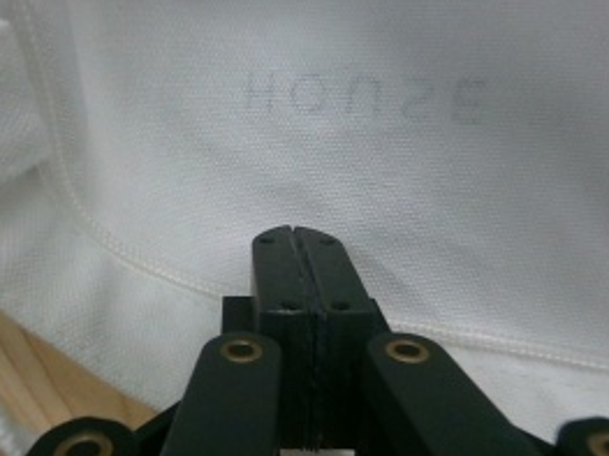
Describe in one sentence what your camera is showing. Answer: My black gripper fingers are in front of a white woven fabric item with stitched seams and faint, flipped lettering that spells HOUSE, with a bit of wooden surface visible at the lower left.
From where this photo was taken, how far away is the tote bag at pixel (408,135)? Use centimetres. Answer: Roughly 9.9 centimeters.
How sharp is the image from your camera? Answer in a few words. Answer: Somewhat soft and grainy
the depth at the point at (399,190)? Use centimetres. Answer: Roughly 9.8 centimeters.
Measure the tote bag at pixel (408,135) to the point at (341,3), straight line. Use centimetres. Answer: Roughly 3.9 centimeters.
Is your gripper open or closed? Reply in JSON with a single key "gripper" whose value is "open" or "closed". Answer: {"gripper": "closed"}
